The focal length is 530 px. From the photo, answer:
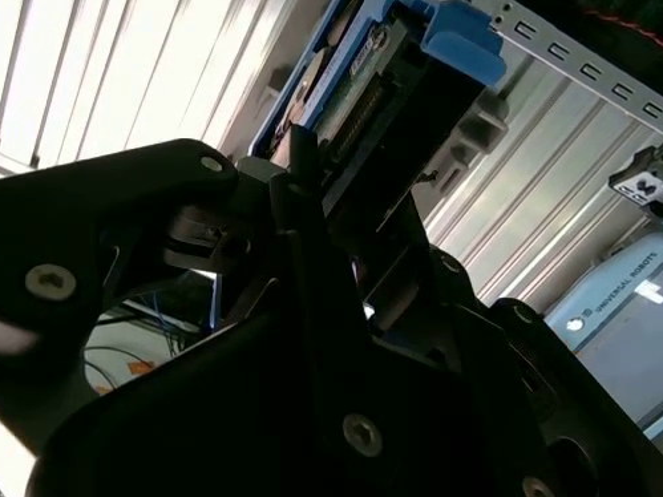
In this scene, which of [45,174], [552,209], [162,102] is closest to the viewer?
[45,174]

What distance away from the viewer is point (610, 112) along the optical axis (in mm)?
468

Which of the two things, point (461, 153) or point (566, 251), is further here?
point (566, 251)

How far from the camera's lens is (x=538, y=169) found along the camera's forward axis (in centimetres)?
50.0

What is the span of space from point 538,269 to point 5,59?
55.5 centimetres

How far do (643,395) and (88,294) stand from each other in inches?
28.00

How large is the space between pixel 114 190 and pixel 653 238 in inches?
21.31

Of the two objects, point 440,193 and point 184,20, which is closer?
point 184,20

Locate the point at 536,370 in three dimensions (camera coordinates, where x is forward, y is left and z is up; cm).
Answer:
(10.9, -4.1, -2.4)

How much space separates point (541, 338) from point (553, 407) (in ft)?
0.060

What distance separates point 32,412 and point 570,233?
550mm

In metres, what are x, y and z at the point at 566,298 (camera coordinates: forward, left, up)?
(0.548, -0.237, -0.050)

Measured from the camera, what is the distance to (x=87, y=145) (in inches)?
19.33

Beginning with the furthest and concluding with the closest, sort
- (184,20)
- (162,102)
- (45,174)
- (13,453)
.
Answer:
(162,102), (184,20), (45,174), (13,453)

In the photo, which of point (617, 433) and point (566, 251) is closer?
point (617, 433)

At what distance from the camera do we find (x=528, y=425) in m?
0.085

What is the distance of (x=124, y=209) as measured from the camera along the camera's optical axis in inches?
3.44

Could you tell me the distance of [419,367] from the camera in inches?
3.58

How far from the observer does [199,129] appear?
0.481m

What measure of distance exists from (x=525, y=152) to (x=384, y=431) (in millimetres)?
466

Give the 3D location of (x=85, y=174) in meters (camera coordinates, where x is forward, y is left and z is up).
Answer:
(0.088, 0.043, 0.013)

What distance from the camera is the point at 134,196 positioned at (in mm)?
90

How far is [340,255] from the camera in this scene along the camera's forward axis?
9.9 cm
